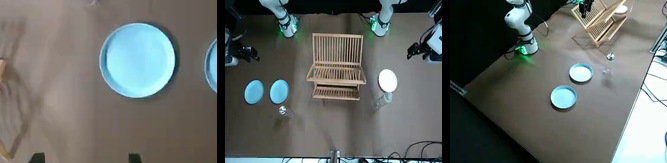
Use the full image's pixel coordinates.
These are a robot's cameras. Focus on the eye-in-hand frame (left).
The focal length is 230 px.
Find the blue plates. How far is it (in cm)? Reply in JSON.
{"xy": [138, 59], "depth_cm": 58.7}
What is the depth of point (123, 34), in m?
0.58
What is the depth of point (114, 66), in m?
0.60
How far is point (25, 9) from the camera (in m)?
0.60
